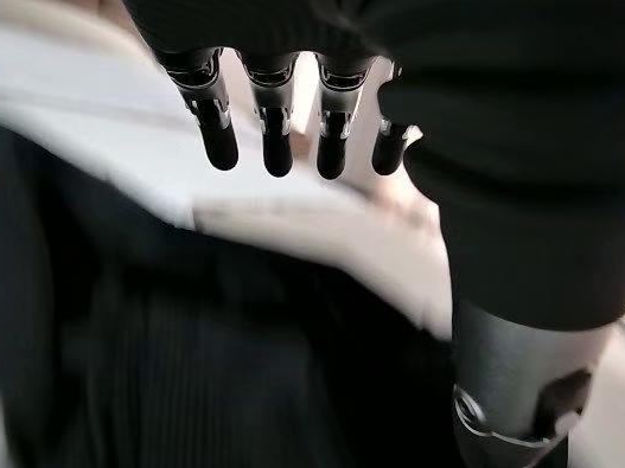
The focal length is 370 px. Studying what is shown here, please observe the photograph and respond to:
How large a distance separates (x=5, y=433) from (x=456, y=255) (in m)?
0.168

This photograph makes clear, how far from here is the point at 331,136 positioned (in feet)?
0.609

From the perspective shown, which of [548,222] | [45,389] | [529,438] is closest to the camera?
[548,222]

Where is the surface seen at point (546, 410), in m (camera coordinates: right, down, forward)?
(0.046, 0.035, 0.076)

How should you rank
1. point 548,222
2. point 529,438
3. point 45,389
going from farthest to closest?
point 45,389 → point 529,438 → point 548,222

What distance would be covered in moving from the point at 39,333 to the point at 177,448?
8.2 centimetres

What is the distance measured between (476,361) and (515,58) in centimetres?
5.7

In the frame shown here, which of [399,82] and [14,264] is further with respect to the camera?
[14,264]

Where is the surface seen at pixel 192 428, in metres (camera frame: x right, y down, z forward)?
(-0.047, 0.076, 0.141)

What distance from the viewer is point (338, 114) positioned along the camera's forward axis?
176 mm

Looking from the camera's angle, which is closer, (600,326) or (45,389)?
(600,326)

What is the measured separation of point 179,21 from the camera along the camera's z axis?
8.0 centimetres

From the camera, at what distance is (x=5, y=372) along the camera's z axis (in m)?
0.145

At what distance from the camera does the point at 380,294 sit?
278mm

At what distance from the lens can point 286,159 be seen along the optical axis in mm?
192

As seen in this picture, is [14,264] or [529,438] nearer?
[529,438]

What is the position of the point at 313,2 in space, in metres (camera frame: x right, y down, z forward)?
(0.000, -0.040, 0.066)

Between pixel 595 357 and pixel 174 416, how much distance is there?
13.9 cm

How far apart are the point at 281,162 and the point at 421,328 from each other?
5.96 inches

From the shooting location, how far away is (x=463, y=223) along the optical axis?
65 mm

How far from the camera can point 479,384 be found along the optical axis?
0.258 feet

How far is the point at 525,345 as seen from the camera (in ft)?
0.225
